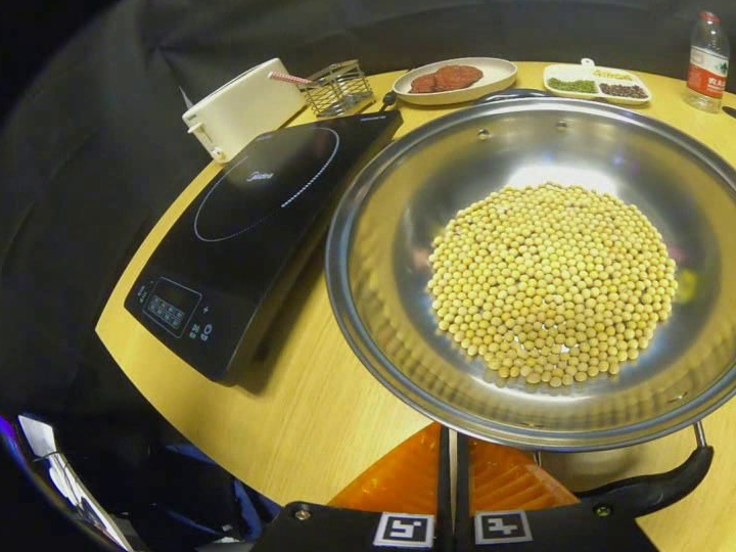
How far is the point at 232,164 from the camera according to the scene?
1.416 ft

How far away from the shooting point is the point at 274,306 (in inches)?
9.61

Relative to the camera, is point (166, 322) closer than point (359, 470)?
No

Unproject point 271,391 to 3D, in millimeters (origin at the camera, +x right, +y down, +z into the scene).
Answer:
(-83, 102, 244)

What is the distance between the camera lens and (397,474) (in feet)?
0.300

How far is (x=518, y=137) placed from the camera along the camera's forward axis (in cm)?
22.2

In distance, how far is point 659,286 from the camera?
0.144m

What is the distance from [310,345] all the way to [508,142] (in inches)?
9.54

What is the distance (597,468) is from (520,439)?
101 millimetres

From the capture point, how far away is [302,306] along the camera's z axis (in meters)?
0.282

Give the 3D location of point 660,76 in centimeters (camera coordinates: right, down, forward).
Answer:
(48.9, -44.3, 30.3)

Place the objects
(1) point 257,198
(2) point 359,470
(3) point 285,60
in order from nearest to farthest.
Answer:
(2) point 359,470
(1) point 257,198
(3) point 285,60

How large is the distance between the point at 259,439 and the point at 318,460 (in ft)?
0.191

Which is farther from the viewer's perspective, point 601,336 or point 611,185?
point 611,185

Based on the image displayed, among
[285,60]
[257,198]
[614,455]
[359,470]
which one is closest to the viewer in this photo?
[614,455]

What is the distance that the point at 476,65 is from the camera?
464 mm

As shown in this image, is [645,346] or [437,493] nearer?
[437,493]

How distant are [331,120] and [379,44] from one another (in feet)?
1.290

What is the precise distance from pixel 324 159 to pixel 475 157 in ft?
0.537

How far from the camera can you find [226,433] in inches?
9.29

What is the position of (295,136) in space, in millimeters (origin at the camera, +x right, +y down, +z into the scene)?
(-106, -208, 398)

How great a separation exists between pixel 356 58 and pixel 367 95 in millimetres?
258

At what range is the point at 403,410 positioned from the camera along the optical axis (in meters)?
0.198
